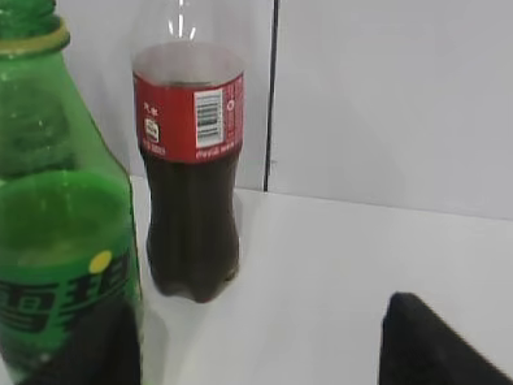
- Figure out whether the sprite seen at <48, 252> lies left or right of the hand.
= left
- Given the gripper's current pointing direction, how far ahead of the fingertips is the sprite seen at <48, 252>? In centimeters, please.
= 10.5
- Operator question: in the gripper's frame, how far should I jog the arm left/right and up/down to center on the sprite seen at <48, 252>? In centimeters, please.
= 7.5 left and 3.4 down
